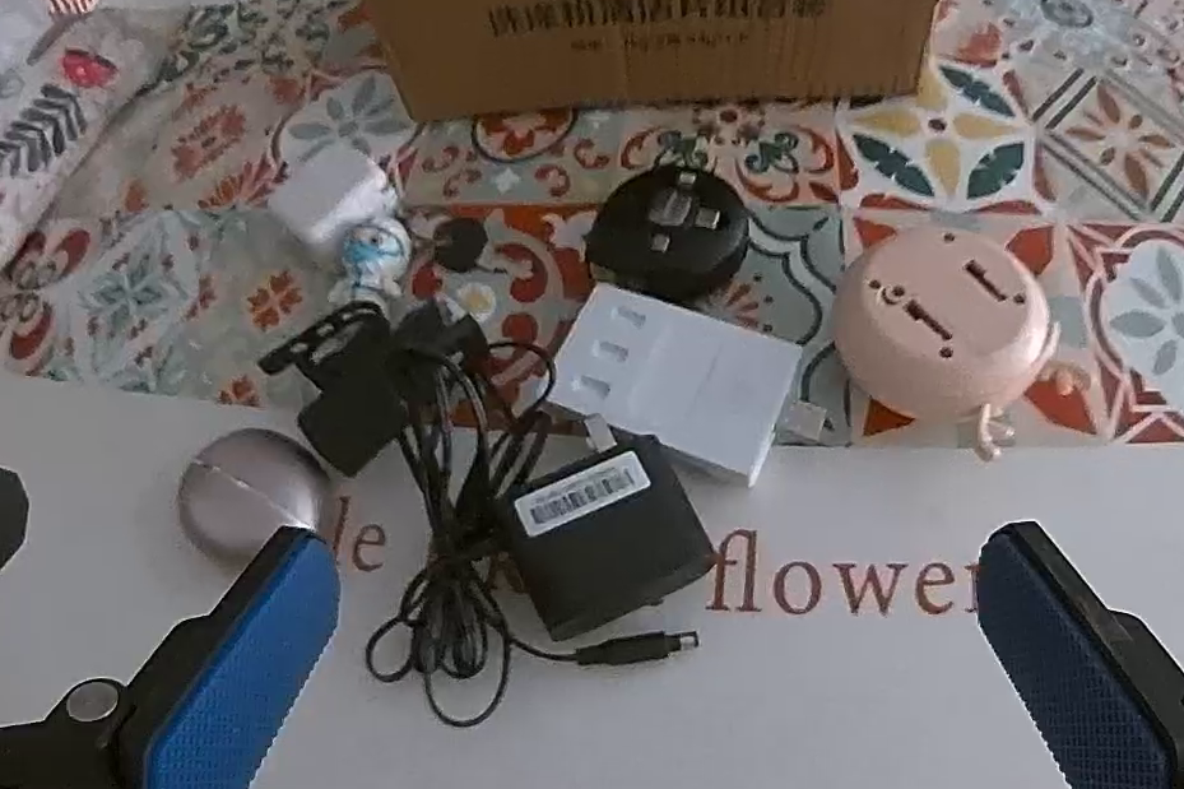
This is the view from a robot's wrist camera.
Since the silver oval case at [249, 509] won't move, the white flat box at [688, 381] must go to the left in the image to meet it.
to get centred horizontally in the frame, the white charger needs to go right.
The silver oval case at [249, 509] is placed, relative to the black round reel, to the left in this shot.
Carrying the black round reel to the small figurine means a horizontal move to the left in the frame.
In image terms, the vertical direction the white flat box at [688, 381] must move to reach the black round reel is up.
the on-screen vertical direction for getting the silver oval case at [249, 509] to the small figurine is up
